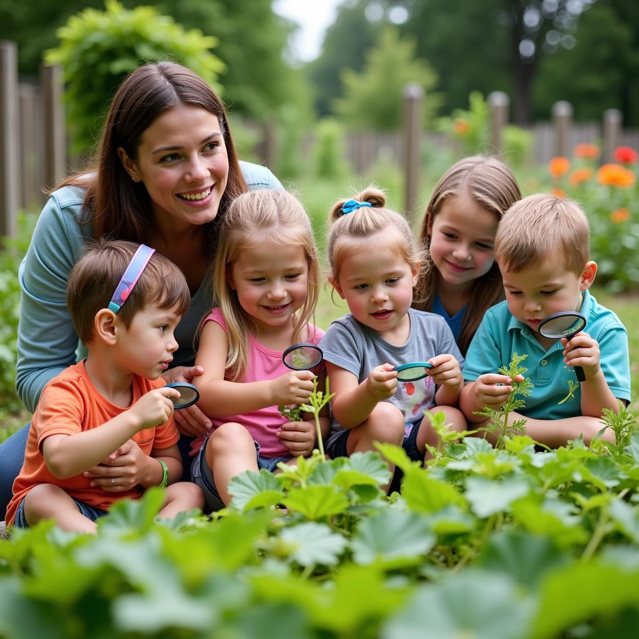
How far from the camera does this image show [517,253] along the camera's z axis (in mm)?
2357

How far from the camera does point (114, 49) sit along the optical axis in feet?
17.9

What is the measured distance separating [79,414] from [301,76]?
3043 cm

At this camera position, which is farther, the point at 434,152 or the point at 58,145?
the point at 434,152

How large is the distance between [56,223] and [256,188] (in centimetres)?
74

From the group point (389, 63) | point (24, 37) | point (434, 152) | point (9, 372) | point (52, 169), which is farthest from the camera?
point (389, 63)

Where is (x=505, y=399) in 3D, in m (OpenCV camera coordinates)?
(0.56, 0.24, 2.29)

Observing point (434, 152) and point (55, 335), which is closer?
point (55, 335)

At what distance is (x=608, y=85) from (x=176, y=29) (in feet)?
107

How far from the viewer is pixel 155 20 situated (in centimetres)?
557

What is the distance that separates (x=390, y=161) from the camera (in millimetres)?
18156

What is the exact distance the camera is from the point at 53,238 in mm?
2645

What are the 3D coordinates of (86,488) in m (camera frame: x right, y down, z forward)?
(-0.67, 0.49, 2.21)

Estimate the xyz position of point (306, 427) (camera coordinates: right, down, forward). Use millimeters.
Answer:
(-40, 340, 2424)

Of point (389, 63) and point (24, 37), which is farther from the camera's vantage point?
point (389, 63)

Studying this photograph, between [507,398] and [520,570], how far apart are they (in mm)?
1429

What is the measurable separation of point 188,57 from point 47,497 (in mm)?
4074

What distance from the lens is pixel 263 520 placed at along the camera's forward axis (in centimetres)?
90

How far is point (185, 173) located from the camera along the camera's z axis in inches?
98.2

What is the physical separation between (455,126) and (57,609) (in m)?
9.84

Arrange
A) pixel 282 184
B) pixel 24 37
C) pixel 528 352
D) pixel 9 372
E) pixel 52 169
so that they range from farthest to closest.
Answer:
pixel 24 37 → pixel 52 169 → pixel 9 372 → pixel 282 184 → pixel 528 352

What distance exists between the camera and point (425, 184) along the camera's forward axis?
47.8 feet

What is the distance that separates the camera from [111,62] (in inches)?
215
